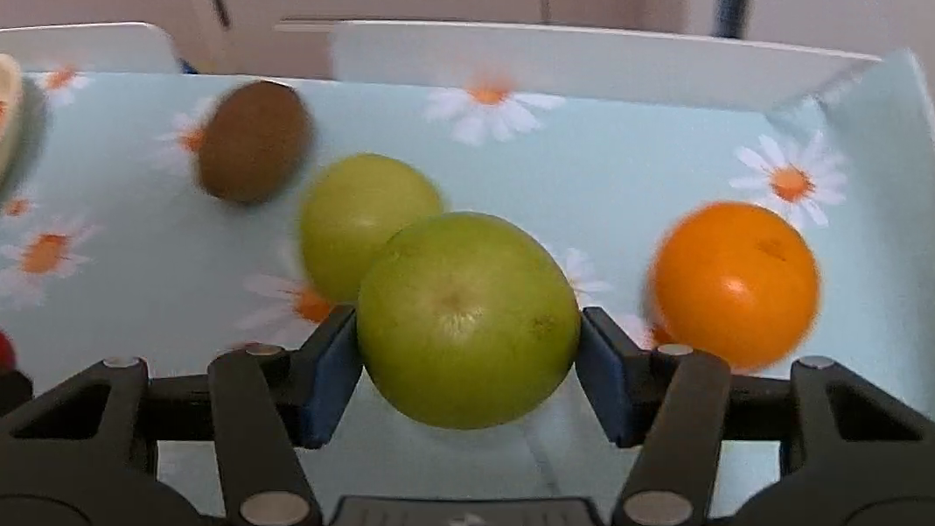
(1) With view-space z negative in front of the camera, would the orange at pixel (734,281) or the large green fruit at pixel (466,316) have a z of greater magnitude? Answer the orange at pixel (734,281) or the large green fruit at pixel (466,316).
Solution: The orange
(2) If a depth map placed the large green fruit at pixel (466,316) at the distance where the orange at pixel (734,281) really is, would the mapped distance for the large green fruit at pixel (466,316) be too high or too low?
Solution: Too high
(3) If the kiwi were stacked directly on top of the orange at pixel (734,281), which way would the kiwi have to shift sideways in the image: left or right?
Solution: Right
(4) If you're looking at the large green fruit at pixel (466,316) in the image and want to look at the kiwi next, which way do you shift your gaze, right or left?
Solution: Left
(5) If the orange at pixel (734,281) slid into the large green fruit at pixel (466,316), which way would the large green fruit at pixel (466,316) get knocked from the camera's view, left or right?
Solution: Left
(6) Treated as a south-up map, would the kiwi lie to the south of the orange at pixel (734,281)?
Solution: Yes
